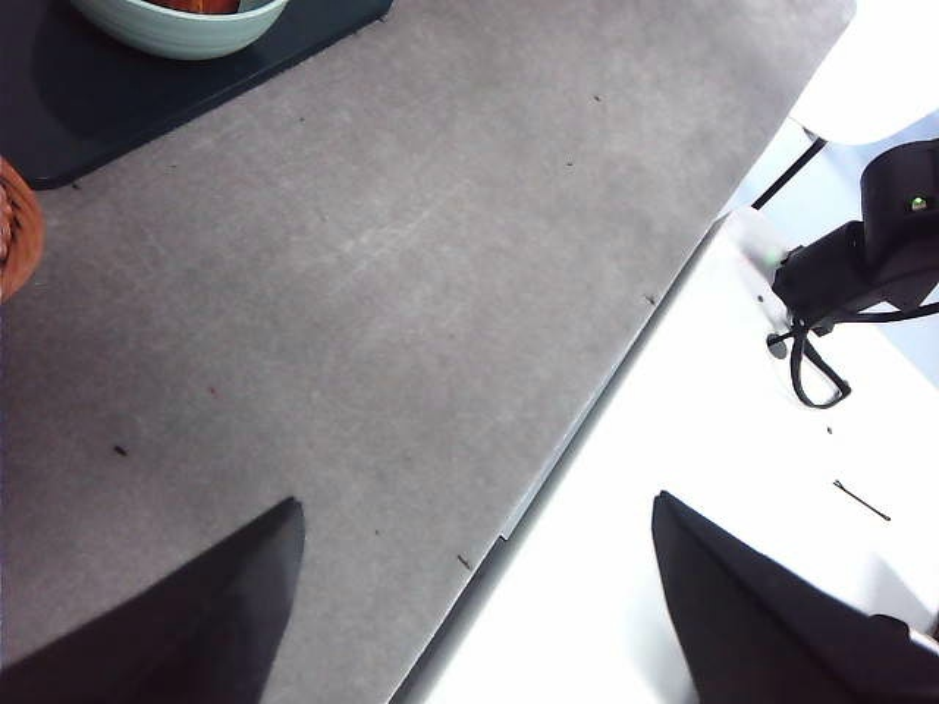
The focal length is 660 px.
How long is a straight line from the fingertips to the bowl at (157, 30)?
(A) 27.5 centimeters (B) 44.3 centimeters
(A)
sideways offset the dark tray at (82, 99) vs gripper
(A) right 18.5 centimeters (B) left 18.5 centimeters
(B)
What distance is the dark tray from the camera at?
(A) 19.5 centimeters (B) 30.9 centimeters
(B)
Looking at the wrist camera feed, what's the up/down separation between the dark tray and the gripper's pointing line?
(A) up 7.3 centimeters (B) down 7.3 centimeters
(A)
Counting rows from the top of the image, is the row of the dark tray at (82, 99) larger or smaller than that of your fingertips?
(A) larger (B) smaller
(B)
